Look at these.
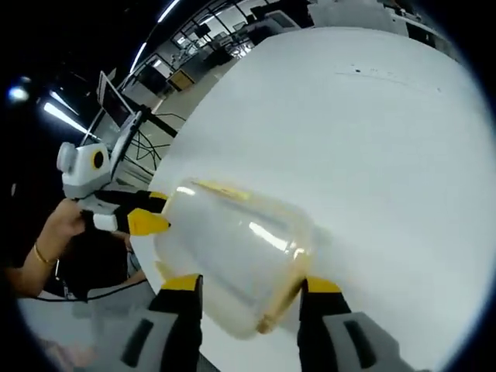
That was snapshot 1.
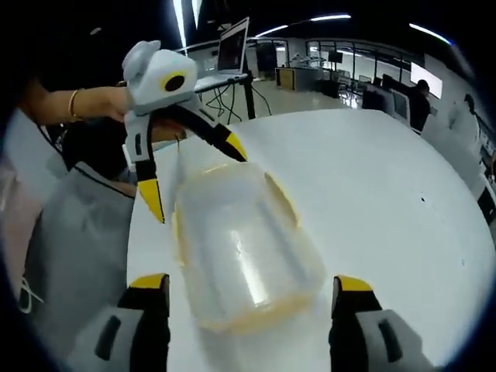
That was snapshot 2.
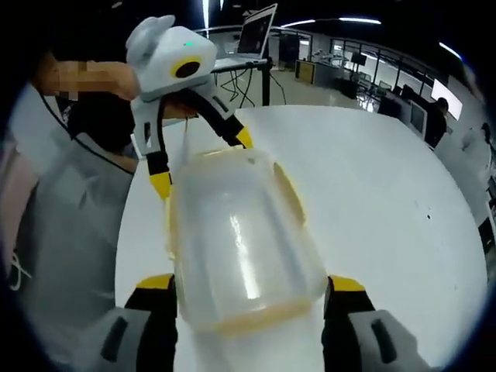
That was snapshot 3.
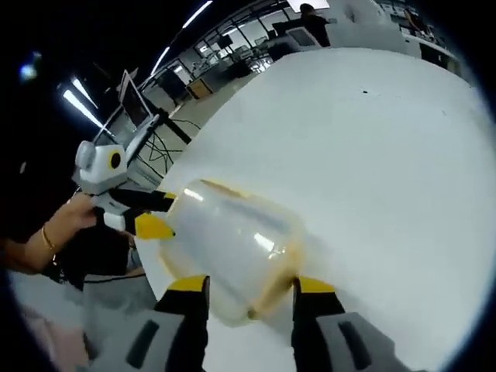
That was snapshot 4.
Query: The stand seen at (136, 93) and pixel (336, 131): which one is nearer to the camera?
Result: Pixel (336, 131).
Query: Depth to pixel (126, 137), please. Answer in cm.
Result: 399 cm.
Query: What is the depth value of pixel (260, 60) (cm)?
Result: 333 cm.
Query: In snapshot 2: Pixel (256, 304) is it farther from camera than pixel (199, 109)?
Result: No.
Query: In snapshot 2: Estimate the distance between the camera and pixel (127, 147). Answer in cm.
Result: 14 cm.
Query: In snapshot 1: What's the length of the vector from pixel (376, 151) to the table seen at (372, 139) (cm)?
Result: 2 cm.
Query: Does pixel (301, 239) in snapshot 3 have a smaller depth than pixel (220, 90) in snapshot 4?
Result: Yes.
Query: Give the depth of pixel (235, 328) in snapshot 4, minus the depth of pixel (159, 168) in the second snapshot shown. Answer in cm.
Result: -21 cm.
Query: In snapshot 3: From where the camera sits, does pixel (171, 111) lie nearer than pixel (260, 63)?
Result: Yes.
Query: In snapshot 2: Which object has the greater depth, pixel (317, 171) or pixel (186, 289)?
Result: Pixel (317, 171).
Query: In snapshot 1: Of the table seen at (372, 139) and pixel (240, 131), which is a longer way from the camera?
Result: Pixel (240, 131).
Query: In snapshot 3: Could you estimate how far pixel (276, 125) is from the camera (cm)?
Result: 38 cm.
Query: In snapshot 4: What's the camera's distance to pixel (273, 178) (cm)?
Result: 25 cm.
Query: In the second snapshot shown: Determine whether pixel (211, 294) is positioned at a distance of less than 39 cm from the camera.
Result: Yes.
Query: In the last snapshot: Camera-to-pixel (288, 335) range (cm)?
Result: 13 cm.
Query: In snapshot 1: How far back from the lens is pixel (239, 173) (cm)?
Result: 26 cm.
